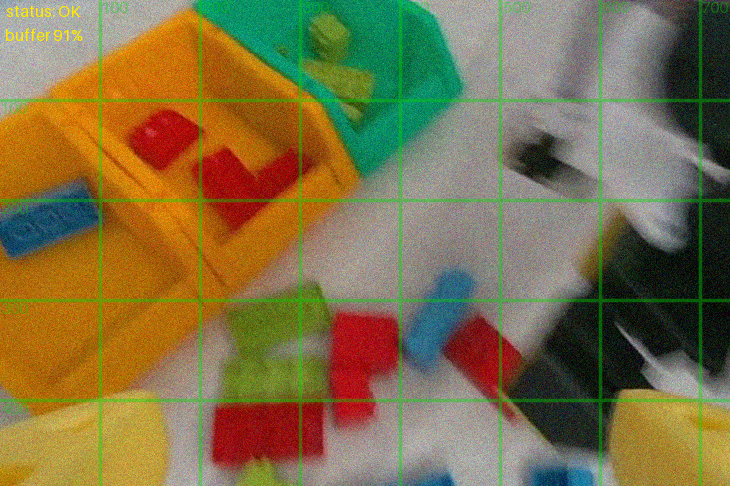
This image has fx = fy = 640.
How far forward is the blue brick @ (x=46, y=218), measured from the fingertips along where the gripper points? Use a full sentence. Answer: Along where the gripper points, the separation between its tips and the blue brick @ (x=46, y=218) is 12.0 inches.
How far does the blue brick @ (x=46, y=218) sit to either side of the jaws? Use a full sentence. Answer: The horizontal offset in the image from the tool tip to the blue brick @ (x=46, y=218) is 9.0 inches left.
